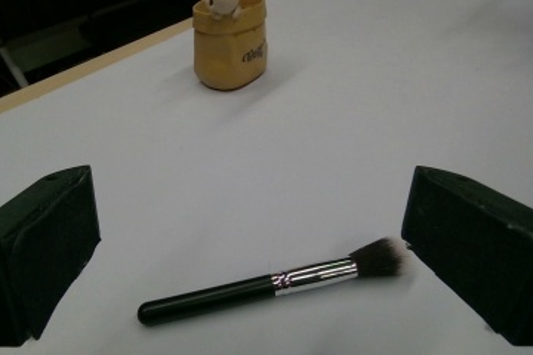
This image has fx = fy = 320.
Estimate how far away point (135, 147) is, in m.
0.291
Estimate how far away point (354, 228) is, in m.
0.203
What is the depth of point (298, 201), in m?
0.224
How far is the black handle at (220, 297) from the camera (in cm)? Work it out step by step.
Real span ≈ 7.4 cm
Edge pixels: (137, 316), (273, 285)
Span in pixels = √((273 − 137)² + (316 − 285)²) = 139 px
Depth = focal length × real span / span in pixels = 320 × 7.4 / 139 = 17.0 cm
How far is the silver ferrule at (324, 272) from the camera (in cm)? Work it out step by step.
Real span ≈ 4.6 cm
Edge pixels: (274, 285), (355, 265)
Span in pixels = √((355 − 274)² + (285 − 265)²) = 83 px
Depth = focal length × real span / span in pixels = 320 × 4.6 / 83 = 17.7 cm
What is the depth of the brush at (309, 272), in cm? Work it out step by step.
Real span ≈ 15.2 cm
Edge pixels: (139, 308), (404, 253)
Span in pixels = √((404 − 139)² + (308 − 253)²) = 271 px
Depth = focal length × real span / span in pixels = 320 × 15.2 / 271 = 17.9 cm
